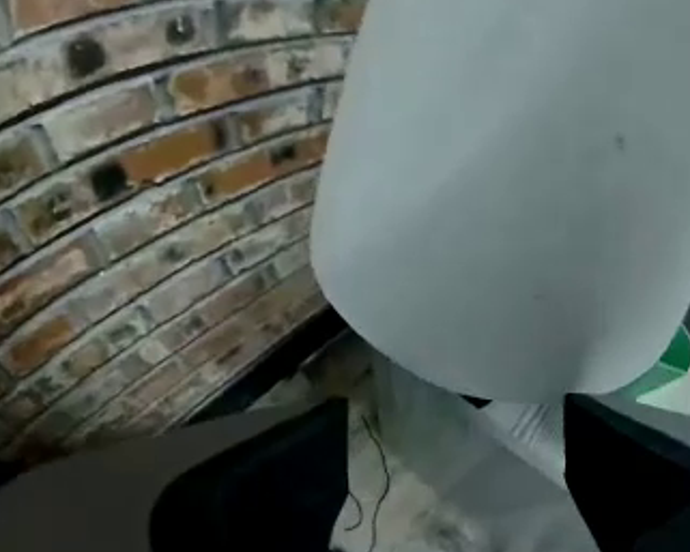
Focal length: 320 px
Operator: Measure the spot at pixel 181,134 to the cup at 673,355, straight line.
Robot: As the crow flies, the spot at pixel 181,134 to the cup at 673,355 is 550 millimeters.
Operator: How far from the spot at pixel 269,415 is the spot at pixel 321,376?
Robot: The spot at pixel 321,376 and the spot at pixel 269,415 are 642 millimeters apart.
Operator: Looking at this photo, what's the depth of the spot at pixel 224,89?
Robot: The z-distance from the camera to the spot at pixel 224,89 is 329 millimeters.
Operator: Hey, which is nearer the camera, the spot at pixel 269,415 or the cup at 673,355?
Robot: Of the cup at 673,355 and the spot at pixel 269,415, the one nearer the lens is the spot at pixel 269,415.
